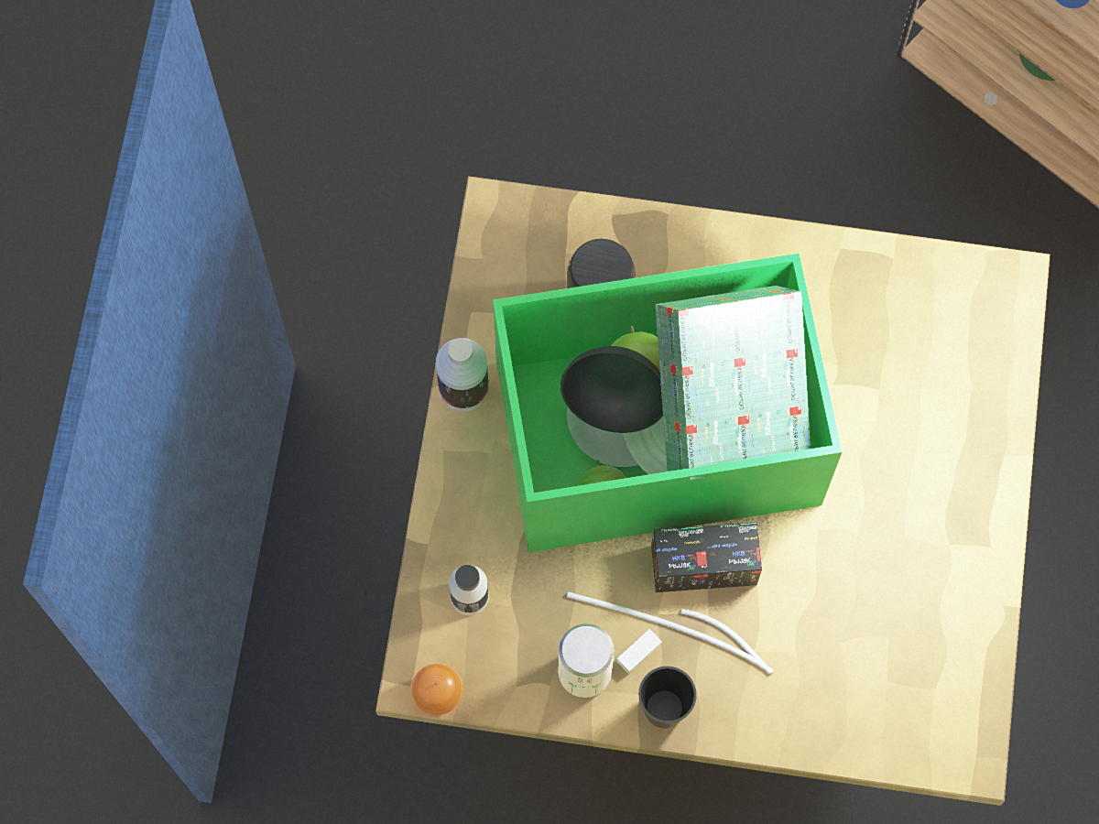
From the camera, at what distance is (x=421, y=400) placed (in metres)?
4.008

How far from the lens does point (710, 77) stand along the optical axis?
13.808ft

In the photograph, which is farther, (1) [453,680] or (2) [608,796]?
(2) [608,796]

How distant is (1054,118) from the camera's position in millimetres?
4027

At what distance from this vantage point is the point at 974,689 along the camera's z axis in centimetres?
293.4

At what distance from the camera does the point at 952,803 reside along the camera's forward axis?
12.420 ft

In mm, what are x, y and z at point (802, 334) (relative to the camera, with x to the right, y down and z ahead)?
(304, -93, 2828)

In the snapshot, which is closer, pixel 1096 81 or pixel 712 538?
pixel 712 538

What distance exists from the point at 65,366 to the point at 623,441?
1.360 metres

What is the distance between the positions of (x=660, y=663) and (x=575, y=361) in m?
0.404

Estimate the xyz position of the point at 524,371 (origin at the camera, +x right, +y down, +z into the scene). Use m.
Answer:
(-0.033, -0.053, 3.068)

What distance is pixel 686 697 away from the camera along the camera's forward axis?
2.892 metres

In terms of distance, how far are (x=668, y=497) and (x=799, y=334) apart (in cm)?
25.4

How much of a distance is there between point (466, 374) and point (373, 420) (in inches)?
42.00

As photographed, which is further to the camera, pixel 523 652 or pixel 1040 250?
pixel 1040 250

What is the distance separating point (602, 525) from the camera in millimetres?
2933

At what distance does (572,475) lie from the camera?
3.022 m
